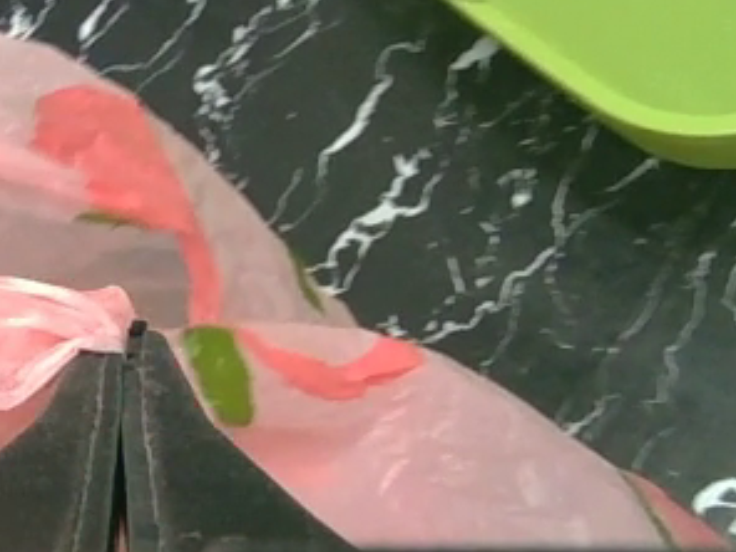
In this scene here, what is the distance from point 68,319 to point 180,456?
4.9 cm

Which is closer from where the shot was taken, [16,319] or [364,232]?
[16,319]

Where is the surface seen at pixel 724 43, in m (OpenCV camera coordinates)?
(0.149, -0.100, 0.498)

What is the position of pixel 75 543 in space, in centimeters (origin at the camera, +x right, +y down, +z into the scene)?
(-2.1, 2.0, 7.7)

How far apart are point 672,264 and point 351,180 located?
149 millimetres

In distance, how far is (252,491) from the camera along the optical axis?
0.298ft

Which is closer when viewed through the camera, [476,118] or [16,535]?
[16,535]

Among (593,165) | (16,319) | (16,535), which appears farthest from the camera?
(593,165)

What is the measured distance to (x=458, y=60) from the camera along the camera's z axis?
0.541 meters

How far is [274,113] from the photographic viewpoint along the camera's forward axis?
56.3 cm

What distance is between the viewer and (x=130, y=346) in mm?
135

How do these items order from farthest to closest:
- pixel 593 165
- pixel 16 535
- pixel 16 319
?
1. pixel 593 165
2. pixel 16 319
3. pixel 16 535

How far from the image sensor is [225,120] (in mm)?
571

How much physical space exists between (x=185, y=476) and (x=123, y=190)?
0.303 ft

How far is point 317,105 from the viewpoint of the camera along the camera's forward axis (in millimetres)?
557

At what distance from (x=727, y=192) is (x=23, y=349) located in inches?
15.32

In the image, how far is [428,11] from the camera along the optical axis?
558 mm

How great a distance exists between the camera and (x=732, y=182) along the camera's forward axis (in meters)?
0.477

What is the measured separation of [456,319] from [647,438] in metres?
0.090

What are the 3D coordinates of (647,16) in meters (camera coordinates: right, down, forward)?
(0.122, -0.117, 0.514)

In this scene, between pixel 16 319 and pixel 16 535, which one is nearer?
pixel 16 535

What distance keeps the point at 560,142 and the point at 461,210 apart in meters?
0.052

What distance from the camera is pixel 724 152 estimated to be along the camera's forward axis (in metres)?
0.429
